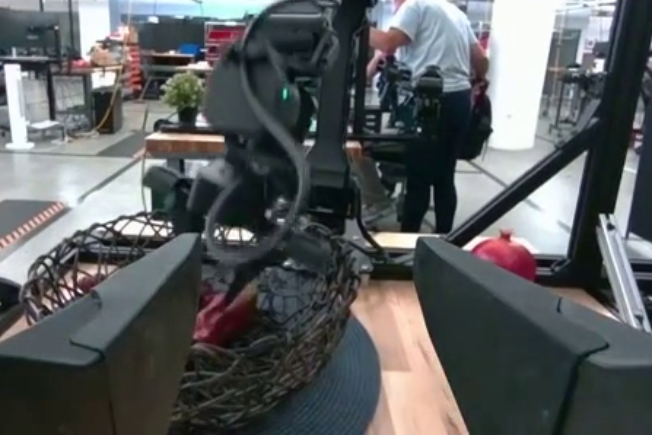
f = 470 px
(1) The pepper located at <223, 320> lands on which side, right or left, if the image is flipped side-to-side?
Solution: Right.
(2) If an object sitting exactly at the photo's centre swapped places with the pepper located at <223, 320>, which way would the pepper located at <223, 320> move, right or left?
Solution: Right.
